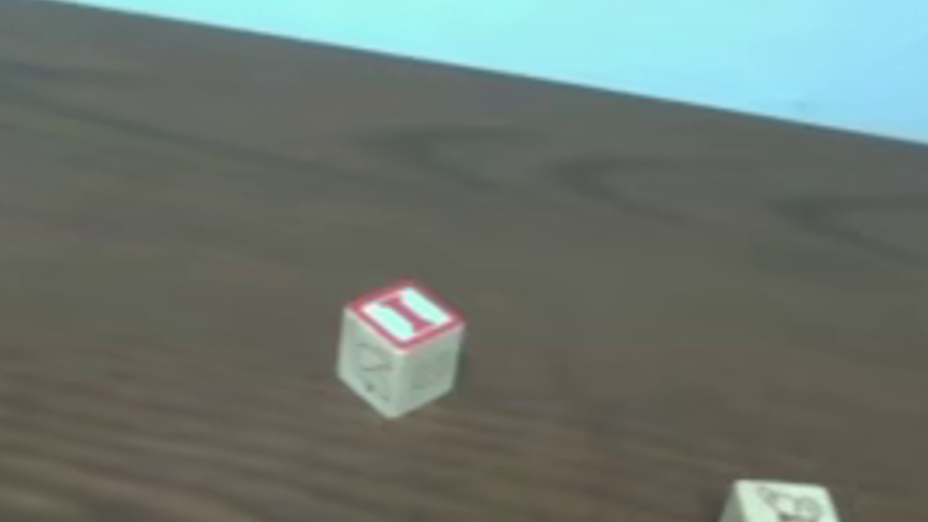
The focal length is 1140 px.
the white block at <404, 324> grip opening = 4.0 cm
